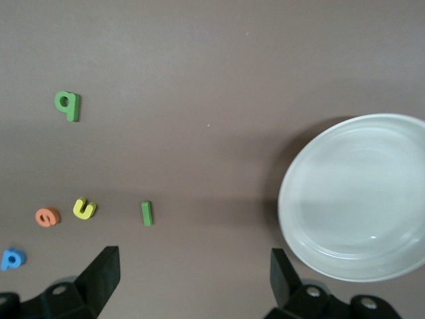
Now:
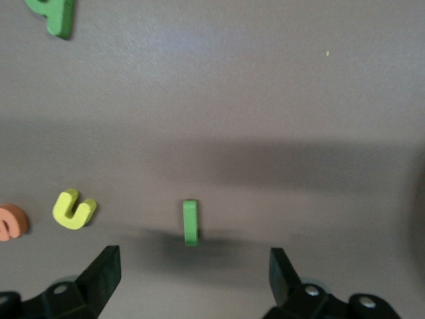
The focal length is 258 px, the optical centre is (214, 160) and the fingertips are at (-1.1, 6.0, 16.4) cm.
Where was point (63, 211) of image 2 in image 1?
[78, 209]
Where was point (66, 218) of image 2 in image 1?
[80, 213]
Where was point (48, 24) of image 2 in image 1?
[67, 116]
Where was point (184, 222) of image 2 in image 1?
[143, 214]
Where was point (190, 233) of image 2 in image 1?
[146, 220]
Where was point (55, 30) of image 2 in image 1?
[71, 119]
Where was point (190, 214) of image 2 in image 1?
[146, 209]
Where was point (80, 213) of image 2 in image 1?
[88, 210]
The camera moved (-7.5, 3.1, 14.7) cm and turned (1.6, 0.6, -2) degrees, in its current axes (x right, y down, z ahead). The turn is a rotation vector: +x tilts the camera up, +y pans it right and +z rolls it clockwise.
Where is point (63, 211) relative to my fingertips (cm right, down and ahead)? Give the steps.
Match in image 1: (78, 209)
Lens distortion: small
Without the rotation = (78, 209) rotated by (-1.6, -0.6, 2) degrees = (72, 212)
Disparity in x = 72 - 63 = 9 px, too small to triangulate
Estimated depth ≈ 17.3 cm
Right of the camera = (x - centre x) * depth / focal length = (63 - 214) * 17.3 / 258 = -10.1 cm
Down from the camera = (y - centre y) * depth / focal length = (211 - 160) * 17.3 / 258 = 3.4 cm
From the fingertips = (right, down, depth) - fingertips = (-10.1, 3.4, 17.3) - (-1.1, 6.0, 16.4) = (-9.0, -2.6, 0.9) cm
Between the fingers? no
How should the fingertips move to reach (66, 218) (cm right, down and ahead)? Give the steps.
Match in image 1: (80, 213)
Lens distortion: small
Without the rotation = (80, 213) rotated by (-1.6, -0.6, 2) degrees = (74, 216)
Disparity in x = 74 - 66 = 8 px, too small to triangulate
Estimated depth ≈ 17.4 cm
Right of the camera = (x - centre x) * depth / focal length = (66 - 214) * 17.4 / 258 = -10.0 cm
Down from the camera = (y - centre y) * depth / focal length = (218 - 160) * 17.4 / 258 = 3.9 cm
From the fingertips = (right, down, depth) - fingertips = (-10.0, 3.9, 17.4) - (-1.1, 6.0, 16.4) = (-8.9, -2.1, 1.0) cm
Between the fingers? no
